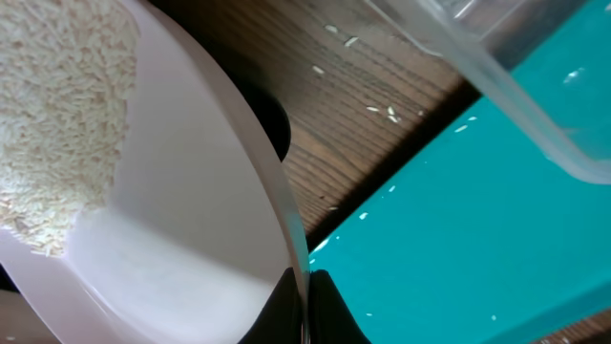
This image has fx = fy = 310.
The camera is separated from the spot at [332, 275] by 26.2 centimetres.
A string stretched from the spot at [339, 248] to the spot at [332, 275] would measure 3.5 centimetres.
From the look of it, the spot at [463, 243] is 24.7 centimetres from the camera.
The distance between the lens and the spot at [339, 248] is 24.1 centimetres.
